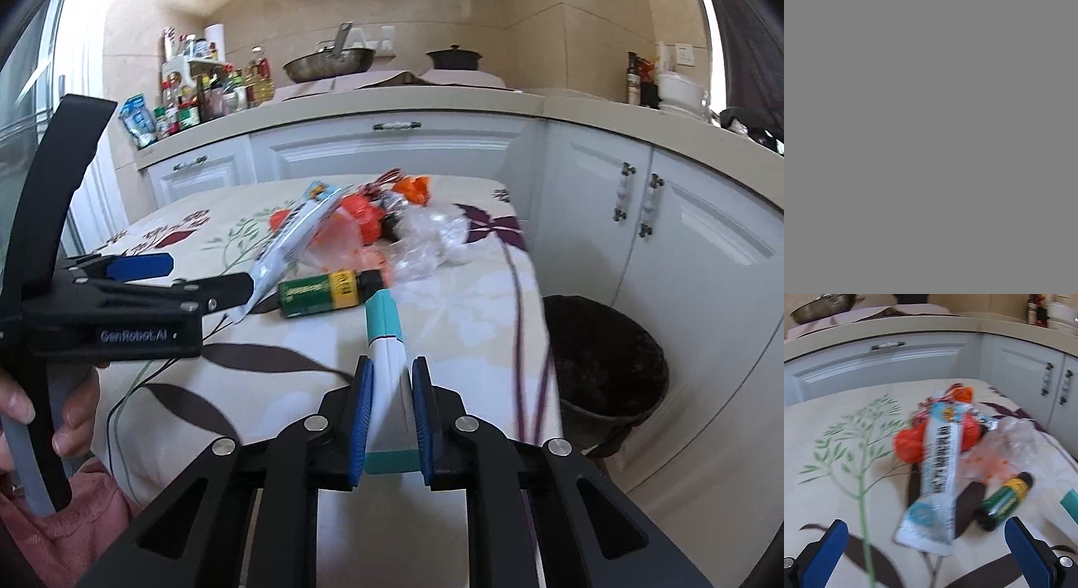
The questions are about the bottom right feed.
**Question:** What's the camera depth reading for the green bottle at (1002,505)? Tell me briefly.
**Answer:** Roughly 5.4 inches from the viewpoint.

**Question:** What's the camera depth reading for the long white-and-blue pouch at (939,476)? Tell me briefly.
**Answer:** Roughly 5.8 inches from the viewpoint.

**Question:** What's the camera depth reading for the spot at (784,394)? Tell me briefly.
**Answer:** Roughly 20.3 inches from the viewpoint.

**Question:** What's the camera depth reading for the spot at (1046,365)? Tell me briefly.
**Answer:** Roughly 20.1 inches from the viewpoint.

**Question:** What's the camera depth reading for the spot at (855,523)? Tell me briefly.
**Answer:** Roughly 5.8 inches from the viewpoint.

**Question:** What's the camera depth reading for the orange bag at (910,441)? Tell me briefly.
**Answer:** Roughly 7.3 inches from the viewpoint.

